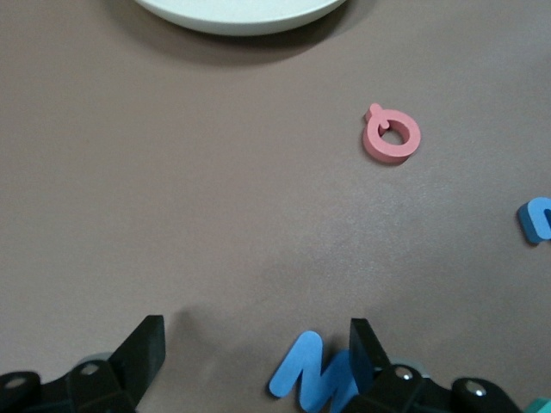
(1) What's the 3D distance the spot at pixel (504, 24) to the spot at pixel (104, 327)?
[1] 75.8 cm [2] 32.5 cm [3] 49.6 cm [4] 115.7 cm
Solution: [2]
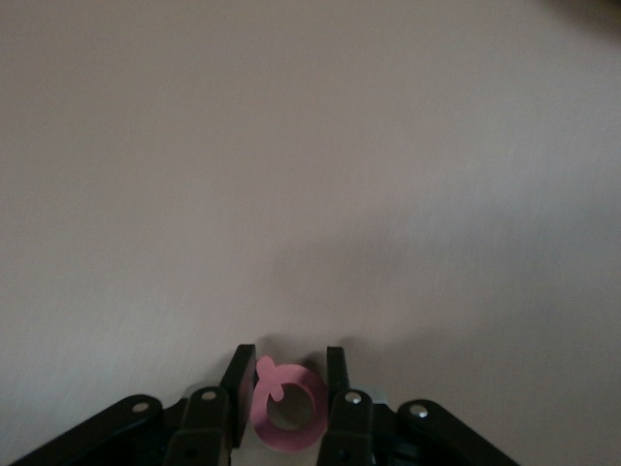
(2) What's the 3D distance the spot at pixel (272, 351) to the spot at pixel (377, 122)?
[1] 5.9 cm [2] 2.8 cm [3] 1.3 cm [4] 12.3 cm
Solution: [4]
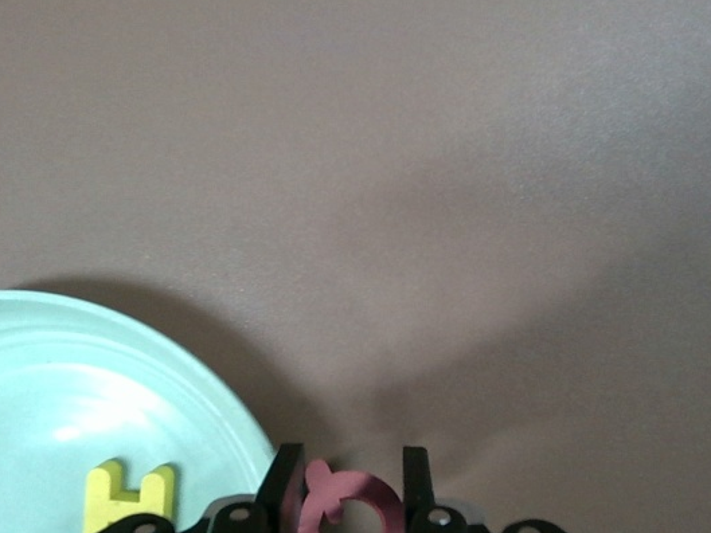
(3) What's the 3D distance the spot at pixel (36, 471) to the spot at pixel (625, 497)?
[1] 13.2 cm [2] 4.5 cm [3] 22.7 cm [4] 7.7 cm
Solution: [3]
